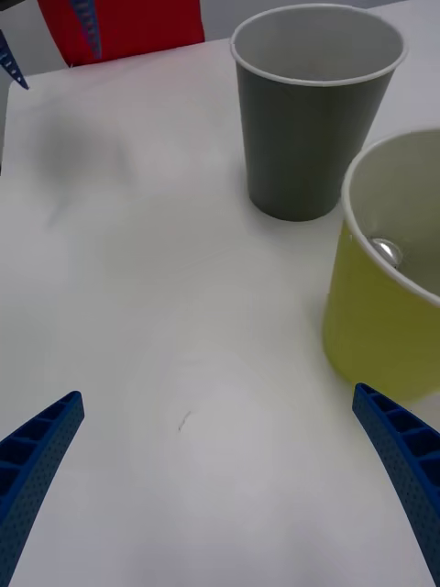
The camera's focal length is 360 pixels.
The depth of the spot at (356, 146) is 46.8 centimeters.
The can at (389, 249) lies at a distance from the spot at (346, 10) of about 33.5 centimeters.
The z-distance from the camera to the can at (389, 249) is 39.5 centimeters.
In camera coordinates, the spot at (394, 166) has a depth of 33.9 centimeters.
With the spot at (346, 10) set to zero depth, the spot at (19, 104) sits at 32.1 centimeters.
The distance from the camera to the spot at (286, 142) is 44.6 centimeters.
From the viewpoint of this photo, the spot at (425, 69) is 79.0 centimeters away.
